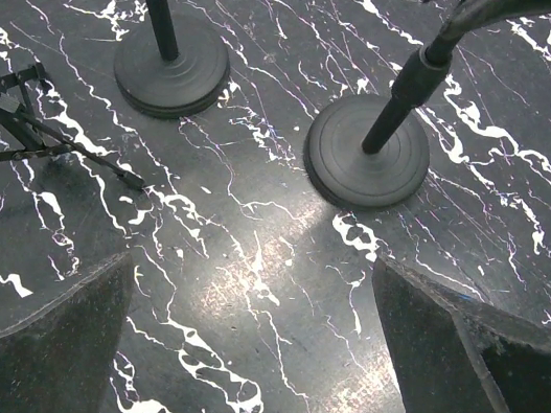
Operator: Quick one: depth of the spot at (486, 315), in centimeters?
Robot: Estimated at 9.1 cm.
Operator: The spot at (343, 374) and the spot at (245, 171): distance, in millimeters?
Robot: I get 187 mm.
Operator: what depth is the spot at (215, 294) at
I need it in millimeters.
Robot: 329 mm.
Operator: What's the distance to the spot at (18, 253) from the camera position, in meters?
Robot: Somewhere near 0.328 m.
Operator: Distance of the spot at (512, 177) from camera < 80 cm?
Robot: yes
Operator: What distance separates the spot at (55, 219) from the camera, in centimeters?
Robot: I'd estimate 34.0 cm.
